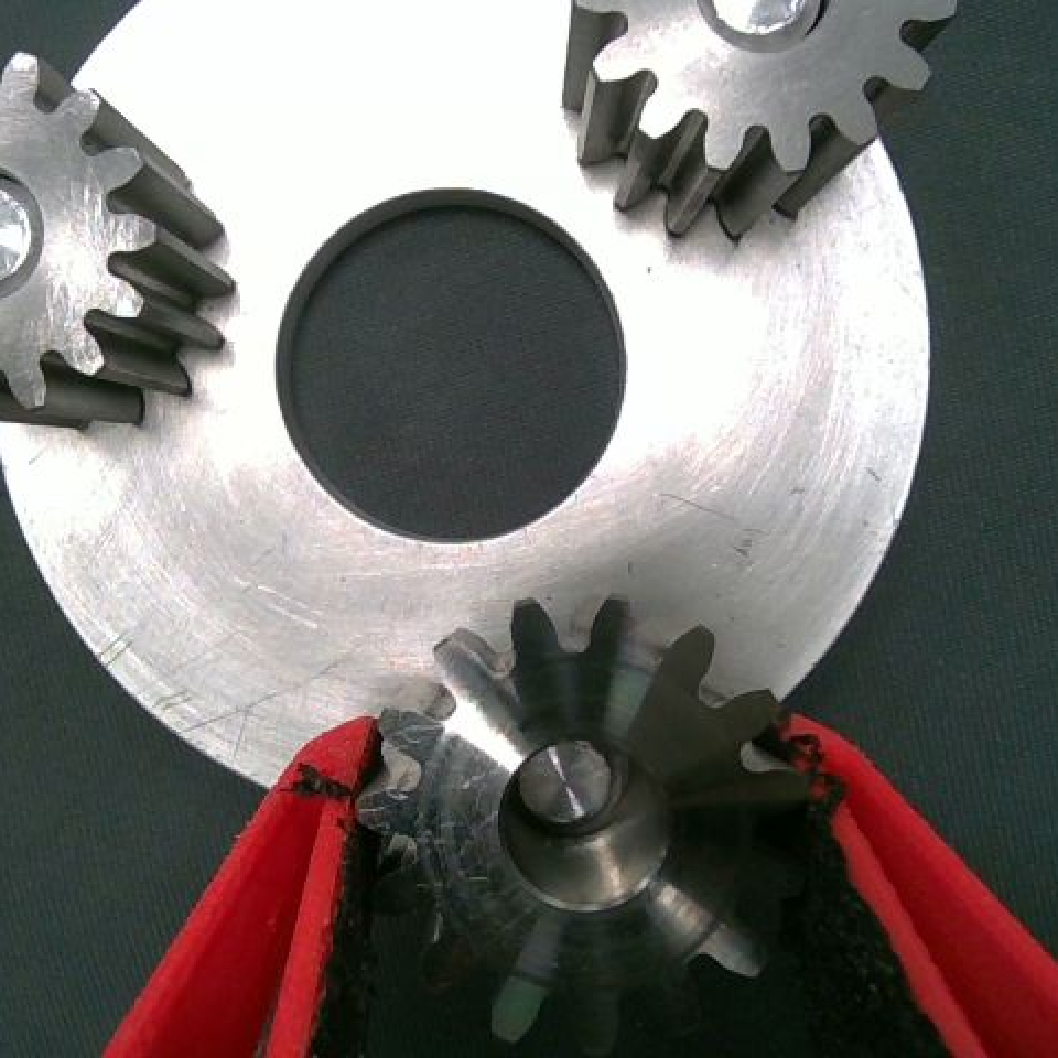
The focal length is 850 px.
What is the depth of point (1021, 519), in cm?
13.3
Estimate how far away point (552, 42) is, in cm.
12.3
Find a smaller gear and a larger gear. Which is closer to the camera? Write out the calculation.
Smaller gear: pixel (29, 270), depth ≈ 10.1 cm
Larger gear: pixel (571, 805), depth ≈ 8.1 cm
Comparison: 8.1 < 10.1
Answer: larger gear
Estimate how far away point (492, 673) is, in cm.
8.1
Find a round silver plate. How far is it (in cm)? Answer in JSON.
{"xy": [263, 618], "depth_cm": 12.9}
